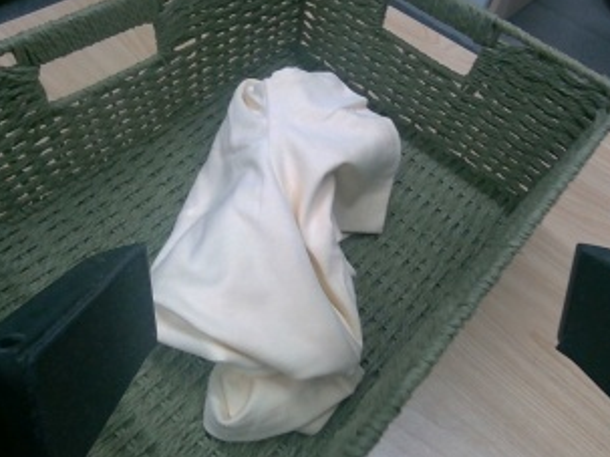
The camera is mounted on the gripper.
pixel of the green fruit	Not in the image
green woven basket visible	Yes
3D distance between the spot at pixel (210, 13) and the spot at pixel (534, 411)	0.340 meters
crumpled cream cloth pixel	(280, 252)
